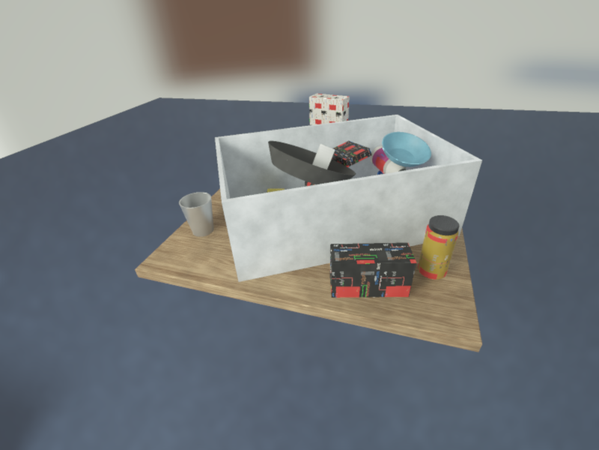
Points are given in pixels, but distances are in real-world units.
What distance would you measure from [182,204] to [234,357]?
3.186ft

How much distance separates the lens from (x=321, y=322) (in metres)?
1.702

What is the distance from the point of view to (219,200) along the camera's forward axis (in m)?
1.084

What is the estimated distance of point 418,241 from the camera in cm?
83.7

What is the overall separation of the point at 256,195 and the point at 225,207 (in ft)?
0.218

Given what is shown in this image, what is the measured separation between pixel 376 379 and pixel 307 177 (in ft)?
3.666

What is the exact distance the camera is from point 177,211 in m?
2.705

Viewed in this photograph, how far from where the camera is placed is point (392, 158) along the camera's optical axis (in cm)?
84.7

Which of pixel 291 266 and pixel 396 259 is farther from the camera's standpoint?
pixel 291 266

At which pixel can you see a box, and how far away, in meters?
(350, 153), 0.885 meters

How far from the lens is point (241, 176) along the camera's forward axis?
1.034 metres

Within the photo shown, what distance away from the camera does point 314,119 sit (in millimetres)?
1364

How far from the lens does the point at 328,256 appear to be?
78.8cm

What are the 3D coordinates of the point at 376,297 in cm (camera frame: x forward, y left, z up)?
(70.1, -17.1, -15.9)

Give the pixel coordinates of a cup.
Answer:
(199, 214)

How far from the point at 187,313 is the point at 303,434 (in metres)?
0.899

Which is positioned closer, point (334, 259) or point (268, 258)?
point (334, 259)

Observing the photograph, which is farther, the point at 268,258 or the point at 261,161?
the point at 261,161

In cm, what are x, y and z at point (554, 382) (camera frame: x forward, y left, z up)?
(138.8, -111.3, -68.8)

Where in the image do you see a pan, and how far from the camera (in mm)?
(305,168), 720 mm
